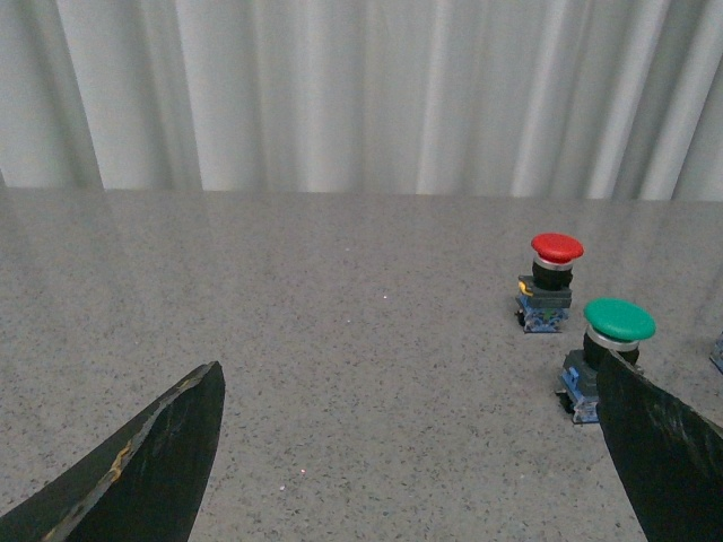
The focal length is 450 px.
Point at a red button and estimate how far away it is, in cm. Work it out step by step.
Location: (556, 247)
Edges: (532, 240), (580, 256)
Size in pixels = √((580 − 532)² + (256 − 240)²) = 51 px
Actual size ≈ 3.7 cm
Depth = focal length × actual size ÷ size in pixels = 450 × 3.7 ÷ 51 = 32.6 cm
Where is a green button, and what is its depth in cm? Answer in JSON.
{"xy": [616, 318], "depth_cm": 26.2}
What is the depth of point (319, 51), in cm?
58.4
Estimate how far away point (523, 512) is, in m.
0.235
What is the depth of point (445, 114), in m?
0.618
